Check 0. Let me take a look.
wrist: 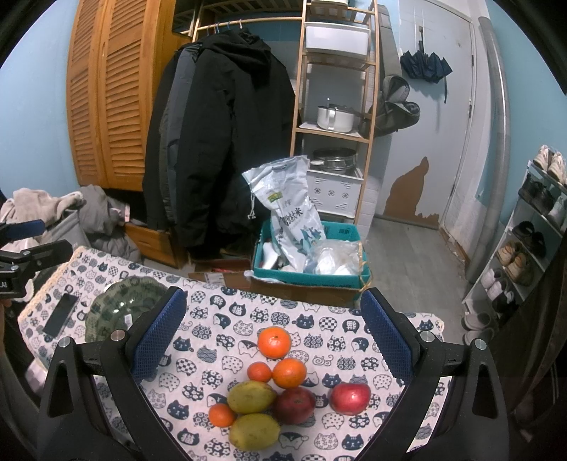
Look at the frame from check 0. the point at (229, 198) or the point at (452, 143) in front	The point at (229, 198).
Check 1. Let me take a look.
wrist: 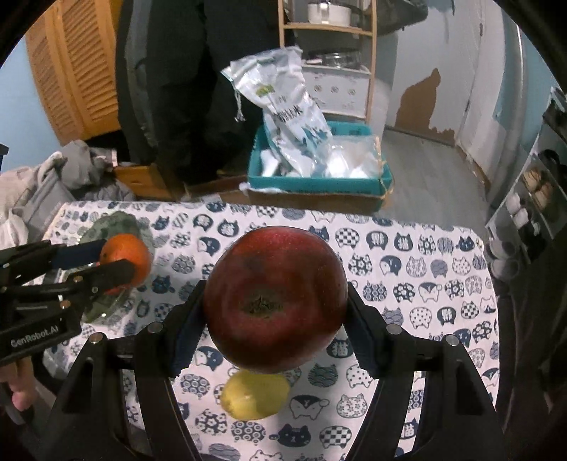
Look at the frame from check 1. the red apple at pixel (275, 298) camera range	0.075 m.
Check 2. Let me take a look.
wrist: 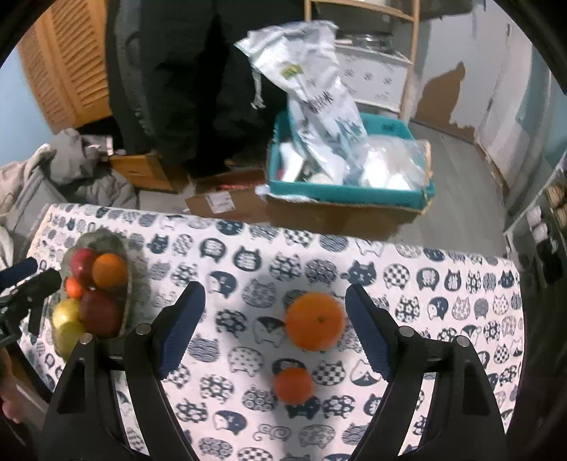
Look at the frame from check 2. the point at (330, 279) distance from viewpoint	0.271 m.
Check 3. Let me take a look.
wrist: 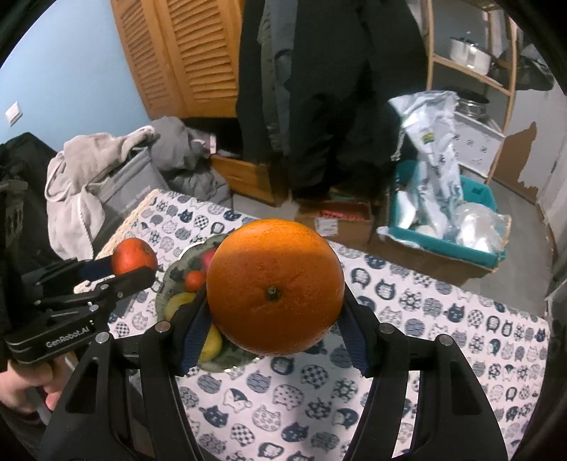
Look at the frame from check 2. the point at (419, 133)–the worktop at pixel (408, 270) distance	1.347 m.
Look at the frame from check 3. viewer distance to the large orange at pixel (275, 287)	0.076 m.
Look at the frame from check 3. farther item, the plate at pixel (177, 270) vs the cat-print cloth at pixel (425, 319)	The plate.
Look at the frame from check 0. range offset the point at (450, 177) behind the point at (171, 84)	0.741 m.
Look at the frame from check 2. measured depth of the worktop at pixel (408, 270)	0.260 m.
